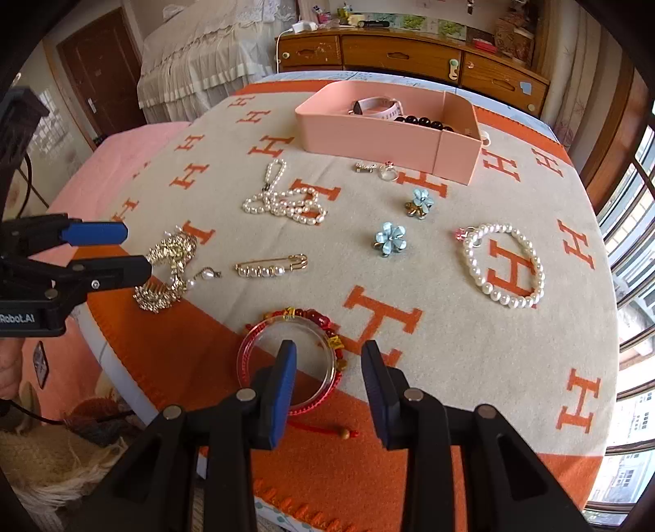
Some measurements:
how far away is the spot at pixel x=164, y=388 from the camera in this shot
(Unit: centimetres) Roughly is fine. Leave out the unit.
13
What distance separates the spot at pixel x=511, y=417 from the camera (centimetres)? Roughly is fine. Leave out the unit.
10
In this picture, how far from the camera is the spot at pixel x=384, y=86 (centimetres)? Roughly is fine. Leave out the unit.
24
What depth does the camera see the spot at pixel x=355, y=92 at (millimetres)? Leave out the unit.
258
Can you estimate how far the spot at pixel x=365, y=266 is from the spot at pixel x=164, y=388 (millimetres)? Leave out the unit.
165
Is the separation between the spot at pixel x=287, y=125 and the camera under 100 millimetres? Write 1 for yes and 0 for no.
0
